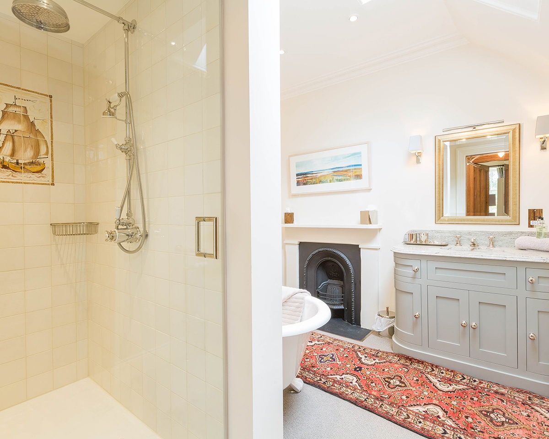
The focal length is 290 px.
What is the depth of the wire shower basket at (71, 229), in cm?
156.5
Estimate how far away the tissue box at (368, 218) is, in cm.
309.8
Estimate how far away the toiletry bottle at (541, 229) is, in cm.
223.0
